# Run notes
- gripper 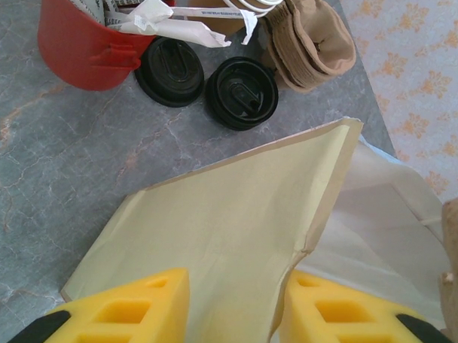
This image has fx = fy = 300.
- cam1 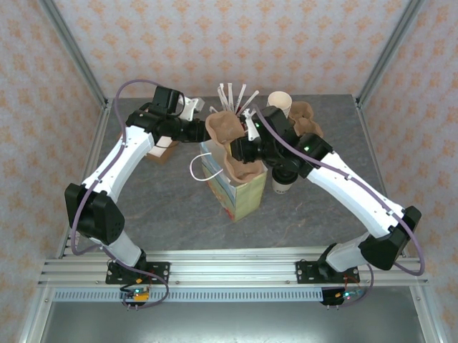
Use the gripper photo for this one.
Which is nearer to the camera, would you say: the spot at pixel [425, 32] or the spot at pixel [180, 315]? spot at pixel [180, 315]
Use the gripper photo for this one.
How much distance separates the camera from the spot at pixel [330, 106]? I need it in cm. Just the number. 55.0
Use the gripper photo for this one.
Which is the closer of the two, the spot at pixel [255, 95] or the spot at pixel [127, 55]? spot at pixel [127, 55]
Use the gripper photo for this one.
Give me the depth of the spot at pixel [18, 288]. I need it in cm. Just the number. 25.0
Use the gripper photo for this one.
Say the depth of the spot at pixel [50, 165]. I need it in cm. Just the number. 27.7
